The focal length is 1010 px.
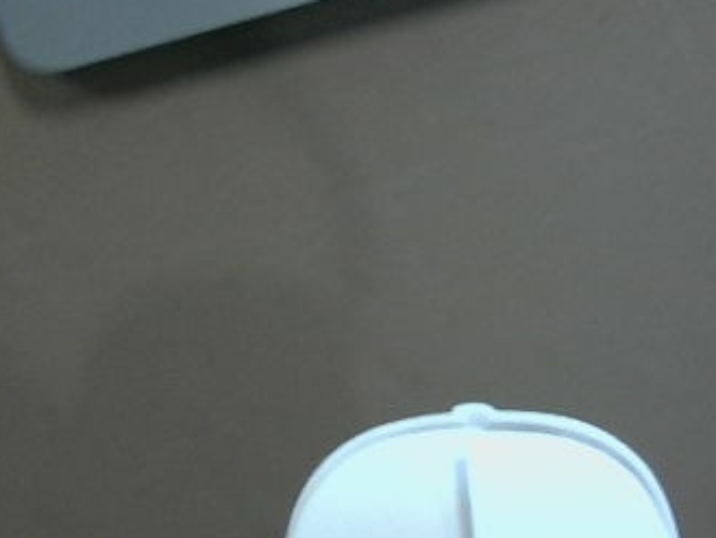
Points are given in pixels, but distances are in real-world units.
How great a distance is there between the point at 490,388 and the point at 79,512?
0.302 ft

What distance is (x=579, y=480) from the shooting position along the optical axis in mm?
121

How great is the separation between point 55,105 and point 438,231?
85mm

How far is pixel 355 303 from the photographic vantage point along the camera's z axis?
0.718ft

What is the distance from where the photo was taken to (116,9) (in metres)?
0.211

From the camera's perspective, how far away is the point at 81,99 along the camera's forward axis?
0.709ft

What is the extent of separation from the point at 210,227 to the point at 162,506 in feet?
0.199

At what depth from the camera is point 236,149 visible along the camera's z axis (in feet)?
0.711

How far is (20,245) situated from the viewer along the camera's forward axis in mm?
218

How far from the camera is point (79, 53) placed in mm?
213

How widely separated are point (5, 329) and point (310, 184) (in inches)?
2.82

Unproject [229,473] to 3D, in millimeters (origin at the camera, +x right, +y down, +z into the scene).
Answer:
(-27, 44, 221)

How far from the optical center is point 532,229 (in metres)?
0.218

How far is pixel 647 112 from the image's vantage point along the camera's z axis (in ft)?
0.711

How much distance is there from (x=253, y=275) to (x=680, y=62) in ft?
0.339

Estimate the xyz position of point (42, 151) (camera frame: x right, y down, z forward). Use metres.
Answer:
(-0.067, -0.025, 0.217)

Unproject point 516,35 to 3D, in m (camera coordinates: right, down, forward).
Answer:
(0.034, -0.050, 0.215)

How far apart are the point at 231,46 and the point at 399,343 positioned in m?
0.073
